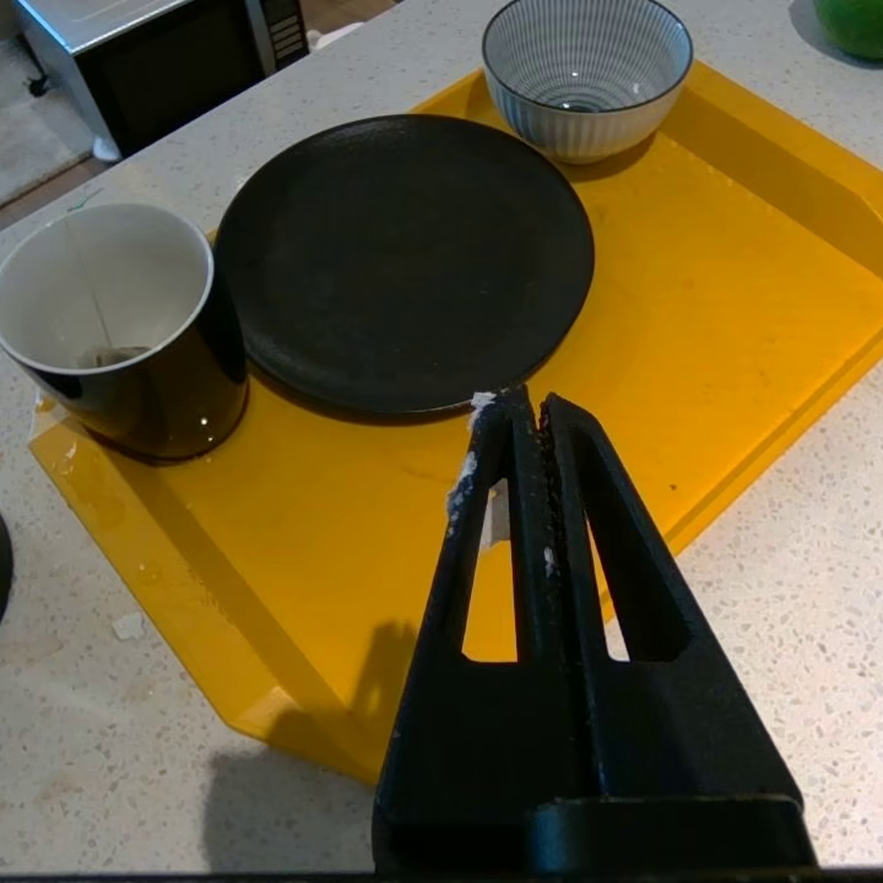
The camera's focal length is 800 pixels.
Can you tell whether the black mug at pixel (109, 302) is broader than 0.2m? no
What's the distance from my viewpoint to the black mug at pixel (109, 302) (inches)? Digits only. 14.5
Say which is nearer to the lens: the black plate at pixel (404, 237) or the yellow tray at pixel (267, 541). yellow tray
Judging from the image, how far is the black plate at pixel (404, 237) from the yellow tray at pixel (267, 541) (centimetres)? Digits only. 18.5
